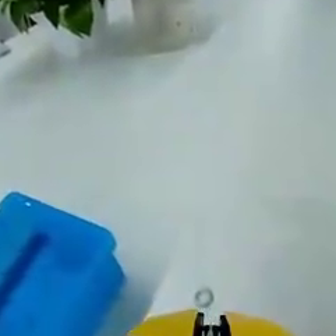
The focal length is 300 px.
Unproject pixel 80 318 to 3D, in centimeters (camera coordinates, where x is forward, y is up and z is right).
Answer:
(17.3, -9.9, -6.2)

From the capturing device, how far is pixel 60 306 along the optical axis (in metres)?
0.21

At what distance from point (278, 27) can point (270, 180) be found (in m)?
0.50

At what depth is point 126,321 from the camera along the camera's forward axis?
7.83 inches

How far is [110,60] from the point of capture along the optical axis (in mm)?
546

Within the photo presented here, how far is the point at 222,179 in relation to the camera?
0.29 meters

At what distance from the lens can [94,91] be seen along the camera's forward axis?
462 mm

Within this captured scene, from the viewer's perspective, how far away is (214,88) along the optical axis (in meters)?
0.41

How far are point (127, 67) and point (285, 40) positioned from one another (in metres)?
0.32

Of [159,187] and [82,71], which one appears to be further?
[82,71]

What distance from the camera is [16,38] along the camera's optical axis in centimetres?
89.4

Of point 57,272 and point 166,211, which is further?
point 166,211

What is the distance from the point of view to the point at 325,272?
197mm

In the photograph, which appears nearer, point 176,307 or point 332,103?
point 176,307

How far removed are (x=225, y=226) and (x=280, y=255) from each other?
0.05 metres

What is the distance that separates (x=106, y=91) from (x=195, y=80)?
0.14m

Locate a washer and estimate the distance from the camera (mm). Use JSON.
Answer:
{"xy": [203, 296], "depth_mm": 204}

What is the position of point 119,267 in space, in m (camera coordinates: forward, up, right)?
(0.210, -0.074, -0.038)
